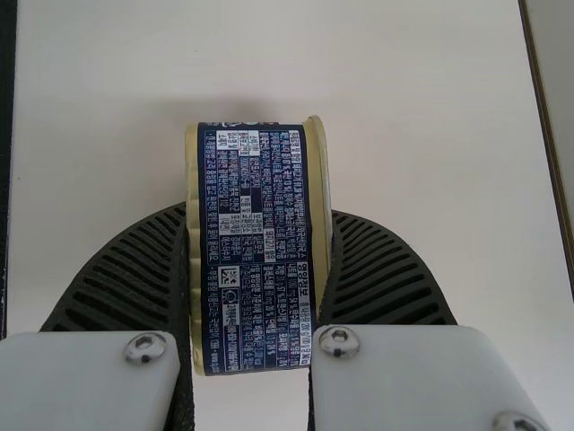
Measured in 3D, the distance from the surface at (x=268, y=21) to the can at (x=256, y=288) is 15 cm.
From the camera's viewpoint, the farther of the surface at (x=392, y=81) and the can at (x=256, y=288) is the surface at (x=392, y=81).
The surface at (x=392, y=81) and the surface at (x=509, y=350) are 18 cm apart.
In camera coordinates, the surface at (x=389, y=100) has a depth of 20 cm.
